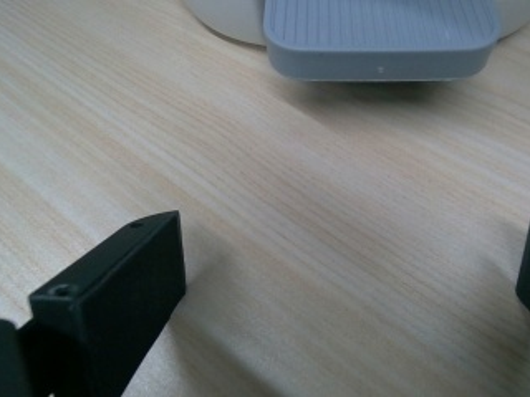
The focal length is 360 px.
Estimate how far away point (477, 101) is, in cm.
12.9
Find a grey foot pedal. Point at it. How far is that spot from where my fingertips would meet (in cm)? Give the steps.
Where the fingertips would meet: at (342, 219), depth ≈ 11.2 cm
Grey foot pedal: at (340, 40), depth ≈ 9.8 cm
Forward = object depth − fingertip depth = 9.8 − 11.2 = -1.4 cm
Right of the fingertips ≈ -0.2 cm
Down from the fingertips ≈ -5.0 cm
Distance = √(forward² + right² + down²) = √((-1.4)² + (-0.2)² + (-5.0)²) = 5.2 cm
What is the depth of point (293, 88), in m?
0.132
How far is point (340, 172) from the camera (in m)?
0.116
